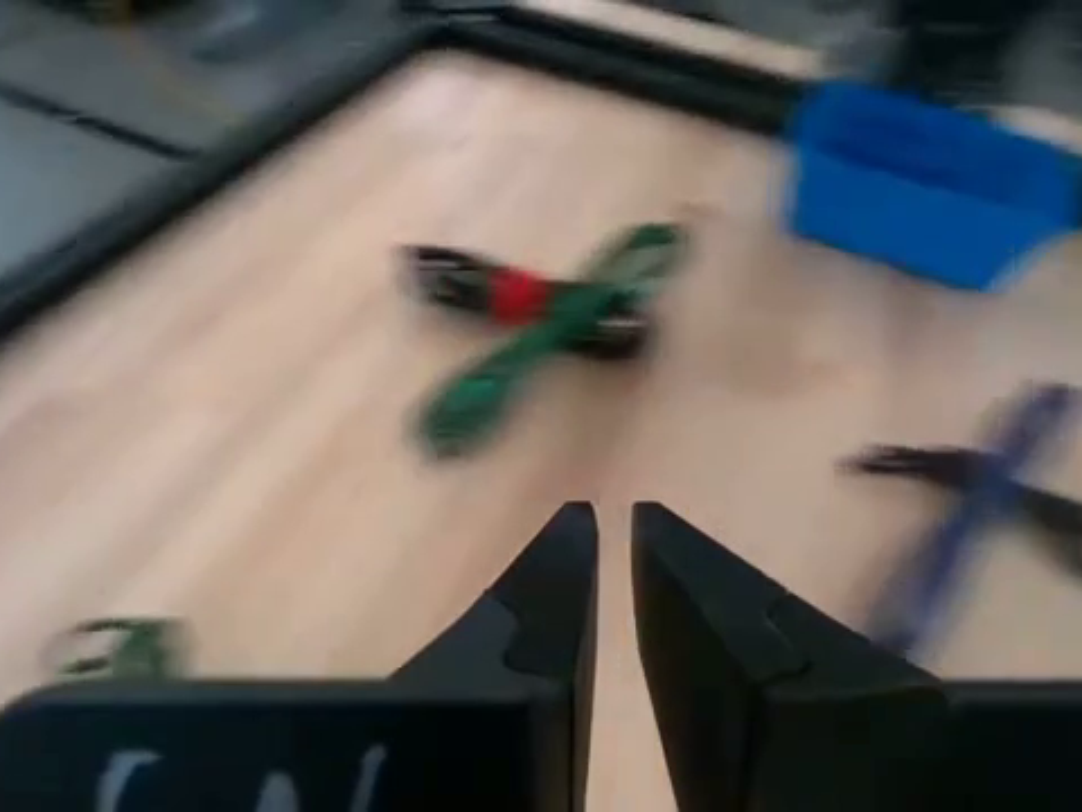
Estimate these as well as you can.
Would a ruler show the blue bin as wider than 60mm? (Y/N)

Y

